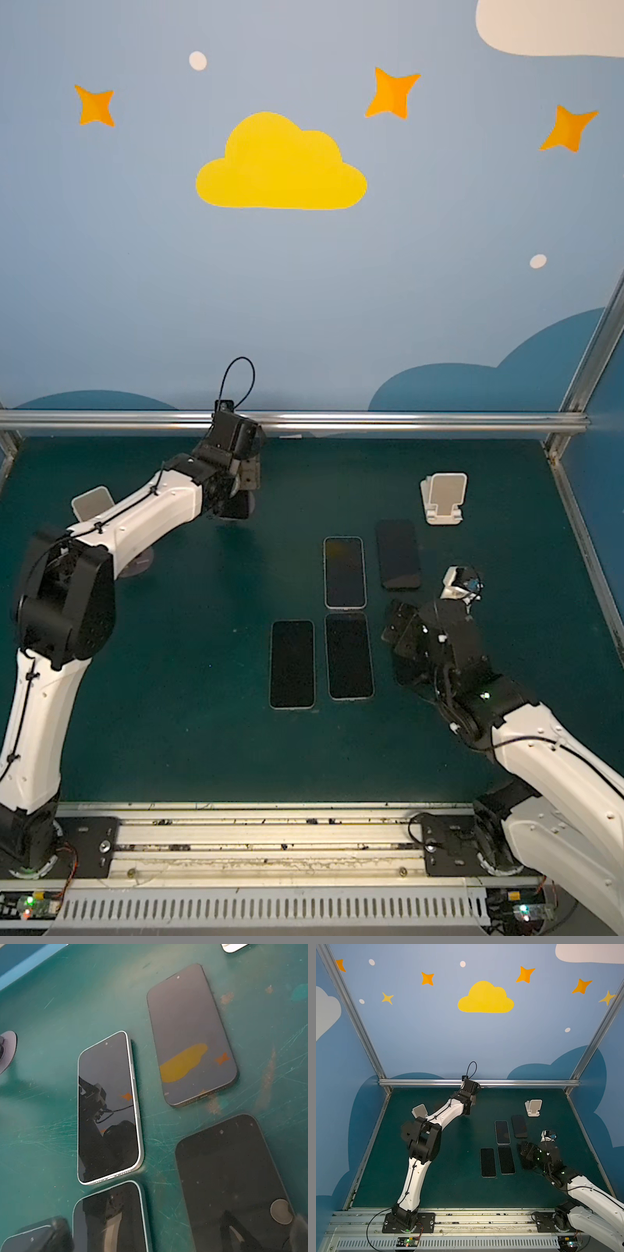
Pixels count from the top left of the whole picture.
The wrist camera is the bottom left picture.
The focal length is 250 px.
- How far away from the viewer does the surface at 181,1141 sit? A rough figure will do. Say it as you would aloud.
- Two hundred eight millimetres.
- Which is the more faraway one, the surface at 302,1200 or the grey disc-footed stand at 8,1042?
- The grey disc-footed stand at 8,1042.
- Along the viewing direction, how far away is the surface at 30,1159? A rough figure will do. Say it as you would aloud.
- Three hundred two millimetres.
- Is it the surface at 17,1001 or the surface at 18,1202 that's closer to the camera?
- The surface at 18,1202.
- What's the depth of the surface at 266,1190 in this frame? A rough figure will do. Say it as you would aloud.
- One hundred sixty-four millimetres.
